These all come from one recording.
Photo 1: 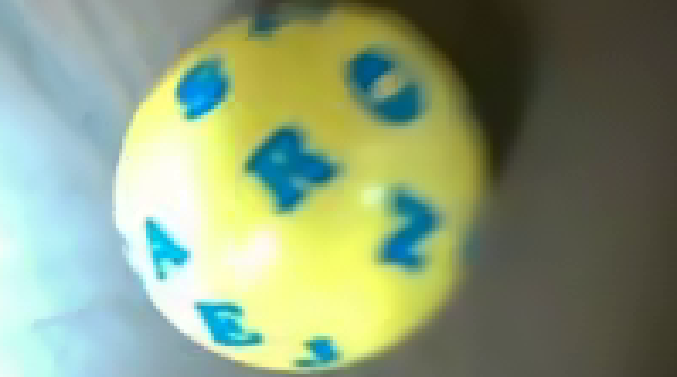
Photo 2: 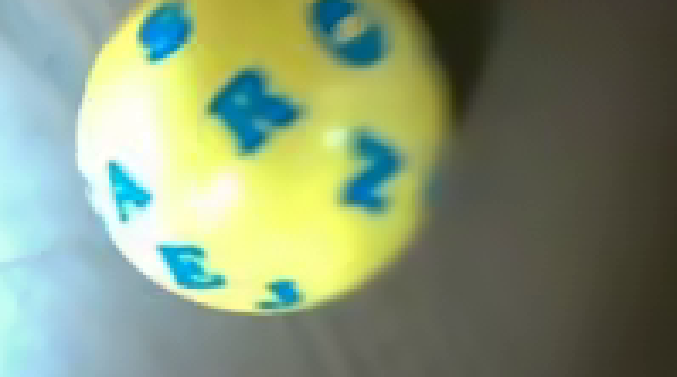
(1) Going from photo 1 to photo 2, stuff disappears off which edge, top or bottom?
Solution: Top
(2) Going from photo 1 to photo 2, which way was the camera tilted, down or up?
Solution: Down
